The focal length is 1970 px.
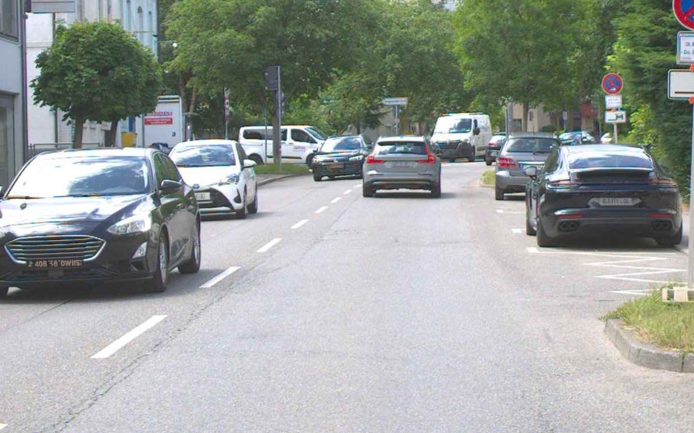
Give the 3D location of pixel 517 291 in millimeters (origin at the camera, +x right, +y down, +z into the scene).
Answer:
(1621, 708, 18714)

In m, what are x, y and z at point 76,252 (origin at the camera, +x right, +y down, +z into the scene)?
(-2.56, 0.34, 18.70)

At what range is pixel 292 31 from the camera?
259 feet

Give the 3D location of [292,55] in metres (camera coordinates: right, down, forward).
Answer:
(-2.16, -6.39, 78.80)

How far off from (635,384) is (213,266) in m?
10.8

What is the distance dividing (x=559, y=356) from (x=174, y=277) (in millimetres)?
6871

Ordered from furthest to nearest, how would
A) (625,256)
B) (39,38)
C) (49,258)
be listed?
(39,38), (625,256), (49,258)

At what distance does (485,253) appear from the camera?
969 inches

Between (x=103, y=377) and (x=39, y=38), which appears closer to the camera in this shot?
(x=103, y=377)

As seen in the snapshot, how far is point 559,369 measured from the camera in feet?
40.8

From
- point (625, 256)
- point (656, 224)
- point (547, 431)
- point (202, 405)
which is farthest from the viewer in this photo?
point (656, 224)

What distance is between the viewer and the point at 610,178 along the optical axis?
2607 centimetres

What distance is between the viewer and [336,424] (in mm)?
10083

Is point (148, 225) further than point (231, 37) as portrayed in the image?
No

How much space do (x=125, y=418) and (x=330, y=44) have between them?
227ft

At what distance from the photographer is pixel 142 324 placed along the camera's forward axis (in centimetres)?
1538

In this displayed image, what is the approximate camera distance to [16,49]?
4861 cm

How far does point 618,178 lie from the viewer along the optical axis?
85.5 feet

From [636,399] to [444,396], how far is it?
108cm

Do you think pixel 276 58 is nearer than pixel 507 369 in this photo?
No

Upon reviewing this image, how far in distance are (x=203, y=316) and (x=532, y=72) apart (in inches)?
1635

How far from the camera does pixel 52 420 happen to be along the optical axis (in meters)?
10.2

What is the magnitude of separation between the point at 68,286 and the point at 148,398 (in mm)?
8766
